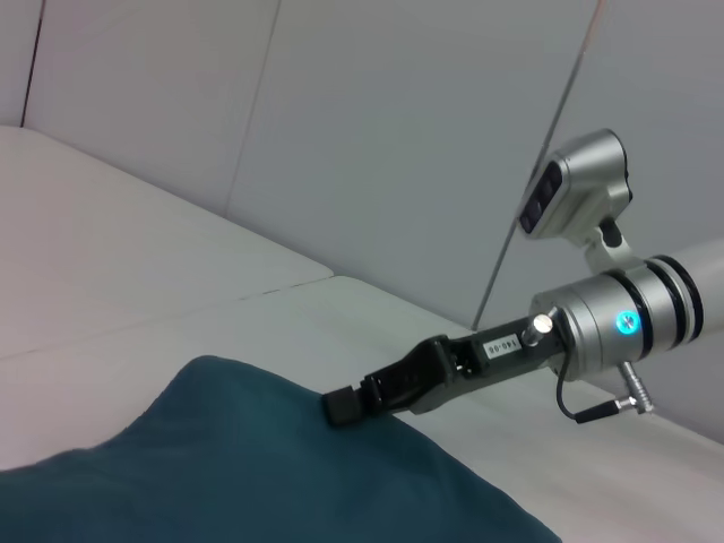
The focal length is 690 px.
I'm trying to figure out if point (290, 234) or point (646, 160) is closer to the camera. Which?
The closer one is point (646, 160).
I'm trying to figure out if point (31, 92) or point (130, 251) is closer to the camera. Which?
The closer one is point (130, 251).
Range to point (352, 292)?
Roughly 80 centimetres from the viewpoint.
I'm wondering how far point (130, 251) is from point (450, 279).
Approximately 36 centimetres.
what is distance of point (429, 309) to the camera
About 83 centimetres.
